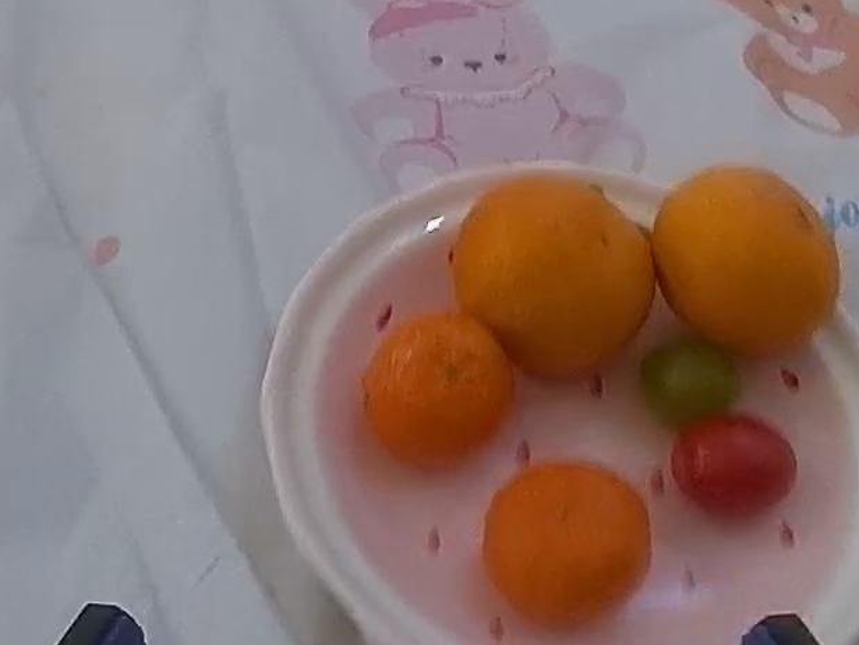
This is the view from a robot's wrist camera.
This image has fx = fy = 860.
**Question:** Is the small orange near (569,527) thinner than 2.3 centimeters across? Reply YES or NO.
**Answer:** NO

**Question:** The small orange near (569,527) is fixed in place; which horizontal direction should the plate near (391,532) be shifted to reach it?
**Answer:** right

**Question:** relative to the green fruit near (685,381), is the plate near (391,532) left or right in the picture?
**Answer:** left

**Question:** On the screen, to get to the green fruit near (685,381), which vertical direction does the plate near (391,532) need to take?
**Answer:** up

